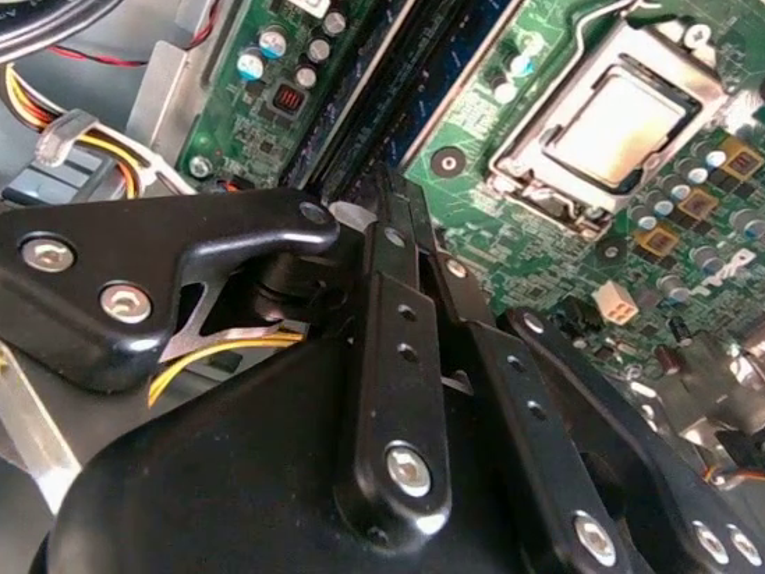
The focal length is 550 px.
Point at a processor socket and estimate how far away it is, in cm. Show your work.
Pixel: (634, 96)
Endpoints: (552, 219), (677, 21)
Apparent span = √((677 - 552)² + (219 - 21)²) = 234 px
Real span ≈ 7.3 cm
Depth = focal length × real span / apparent span = 550 × 7.3 / 234 = 17.2 cm
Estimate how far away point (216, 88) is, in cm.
17.8
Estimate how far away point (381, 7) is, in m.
0.156
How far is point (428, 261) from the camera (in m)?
0.128
